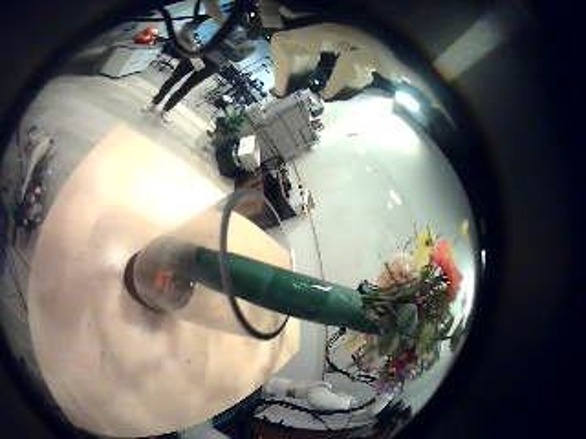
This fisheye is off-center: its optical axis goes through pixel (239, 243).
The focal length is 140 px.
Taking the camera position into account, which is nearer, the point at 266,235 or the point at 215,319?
the point at 215,319

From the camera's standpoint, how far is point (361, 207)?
115.1cm

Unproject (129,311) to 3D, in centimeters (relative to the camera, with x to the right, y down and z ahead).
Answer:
(-19.5, 12.3, 18.5)

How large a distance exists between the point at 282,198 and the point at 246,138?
3.494 feet

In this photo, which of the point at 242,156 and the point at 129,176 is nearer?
the point at 129,176

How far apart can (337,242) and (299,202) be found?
1.994ft

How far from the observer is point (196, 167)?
145.4 cm

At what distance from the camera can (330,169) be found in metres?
1.505

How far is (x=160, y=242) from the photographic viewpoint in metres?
0.117

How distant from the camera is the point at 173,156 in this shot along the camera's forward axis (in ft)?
1.099

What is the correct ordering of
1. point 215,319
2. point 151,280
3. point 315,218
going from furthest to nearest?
1. point 315,218
2. point 151,280
3. point 215,319

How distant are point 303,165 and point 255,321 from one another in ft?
7.682

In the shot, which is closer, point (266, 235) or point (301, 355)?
point (266, 235)

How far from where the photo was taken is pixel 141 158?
10.05 inches

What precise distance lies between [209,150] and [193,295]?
215.0 cm

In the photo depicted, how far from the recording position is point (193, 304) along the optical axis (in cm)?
8.0

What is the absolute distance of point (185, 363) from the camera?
231 millimetres

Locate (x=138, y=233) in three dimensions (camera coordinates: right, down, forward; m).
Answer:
(-0.200, -0.020, 0.234)

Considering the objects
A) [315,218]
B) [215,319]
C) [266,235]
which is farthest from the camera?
[315,218]

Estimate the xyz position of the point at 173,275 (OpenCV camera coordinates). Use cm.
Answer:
(-4.4, 2.2, 8.6)

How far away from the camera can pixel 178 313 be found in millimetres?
103

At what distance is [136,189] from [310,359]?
5.754 feet

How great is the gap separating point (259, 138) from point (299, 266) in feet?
6.036
